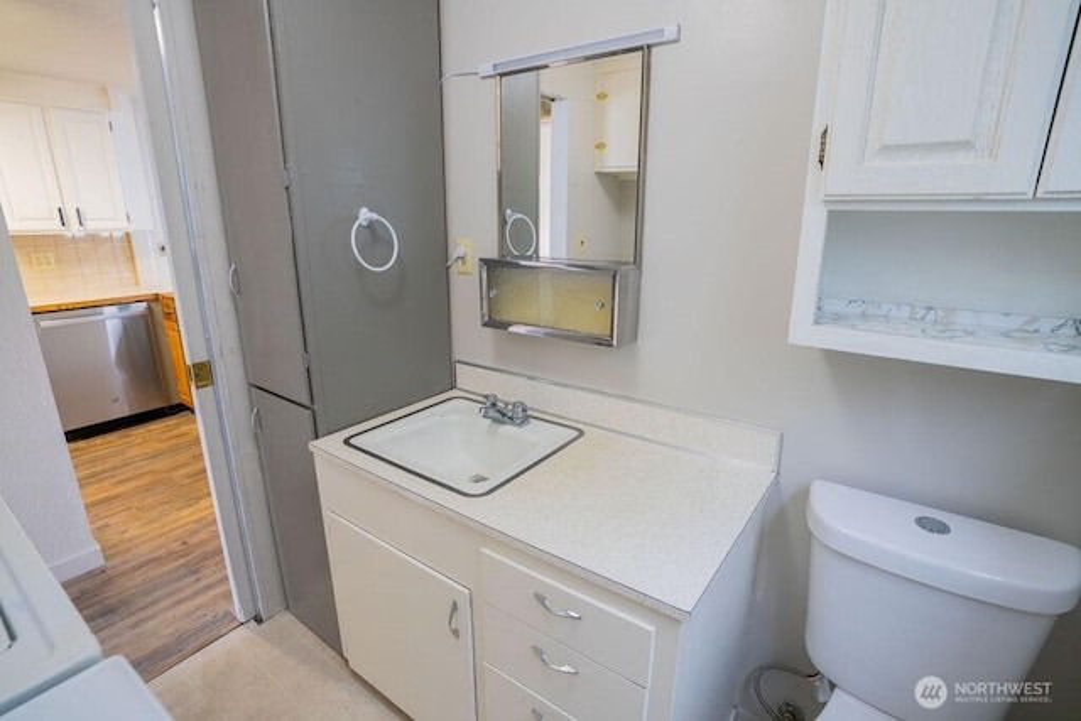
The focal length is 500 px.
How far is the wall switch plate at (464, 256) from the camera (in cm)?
170.2
